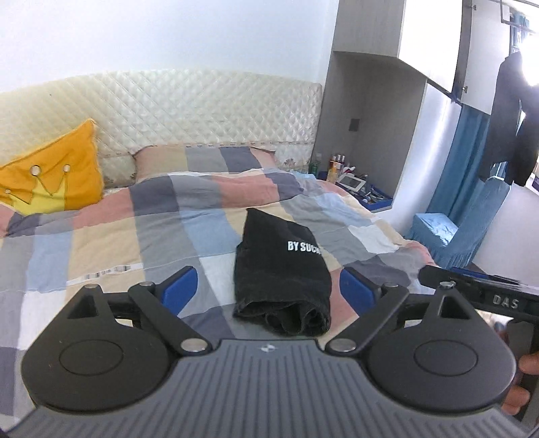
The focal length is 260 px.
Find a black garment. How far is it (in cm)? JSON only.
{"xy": [281, 274], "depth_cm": 63.3}
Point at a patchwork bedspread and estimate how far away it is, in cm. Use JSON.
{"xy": [150, 228], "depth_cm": 78.3}
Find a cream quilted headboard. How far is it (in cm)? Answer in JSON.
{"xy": [137, 110], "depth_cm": 97.2}
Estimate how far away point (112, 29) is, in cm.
76.1
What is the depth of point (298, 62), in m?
1.31
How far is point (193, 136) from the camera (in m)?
1.16
